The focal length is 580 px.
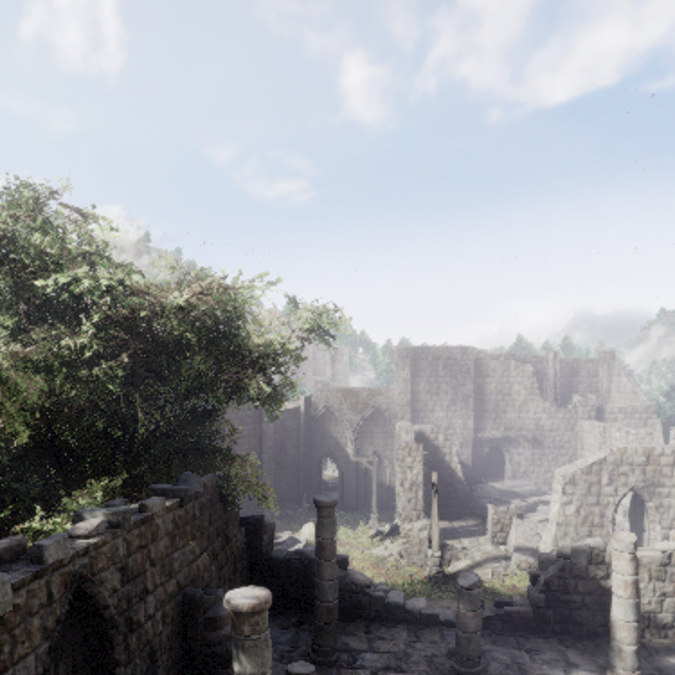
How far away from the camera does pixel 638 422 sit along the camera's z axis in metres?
46.2

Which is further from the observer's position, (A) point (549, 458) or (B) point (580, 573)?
(A) point (549, 458)

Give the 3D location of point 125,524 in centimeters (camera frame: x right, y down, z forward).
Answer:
(-343, 305, 897)

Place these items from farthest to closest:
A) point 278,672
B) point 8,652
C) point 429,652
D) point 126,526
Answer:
point 429,652 > point 278,672 > point 126,526 > point 8,652

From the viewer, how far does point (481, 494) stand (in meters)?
39.2

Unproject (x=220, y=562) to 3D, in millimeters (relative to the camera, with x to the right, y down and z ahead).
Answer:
(-2812, 5420, 13343)

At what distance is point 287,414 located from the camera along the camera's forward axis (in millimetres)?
45812

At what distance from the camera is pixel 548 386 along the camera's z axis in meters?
55.9

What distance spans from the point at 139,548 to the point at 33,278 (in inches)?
236

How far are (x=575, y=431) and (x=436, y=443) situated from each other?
603 inches

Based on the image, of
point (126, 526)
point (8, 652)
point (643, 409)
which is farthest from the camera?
point (643, 409)

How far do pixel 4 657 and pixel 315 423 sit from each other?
137 ft

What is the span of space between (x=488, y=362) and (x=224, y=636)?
39318 millimetres

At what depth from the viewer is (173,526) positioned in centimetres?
1090

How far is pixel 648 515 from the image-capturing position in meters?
27.2

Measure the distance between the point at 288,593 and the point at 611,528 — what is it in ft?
57.2

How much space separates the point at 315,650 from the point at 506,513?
66.7 ft

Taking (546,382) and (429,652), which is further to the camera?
(546,382)

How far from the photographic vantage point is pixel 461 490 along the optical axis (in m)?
37.3

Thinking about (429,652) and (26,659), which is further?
(429,652)

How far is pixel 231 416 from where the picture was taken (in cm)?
4080

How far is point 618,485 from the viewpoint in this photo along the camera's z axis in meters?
27.0

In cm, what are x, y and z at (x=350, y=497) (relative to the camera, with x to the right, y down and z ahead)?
(92, 1345, 4702)
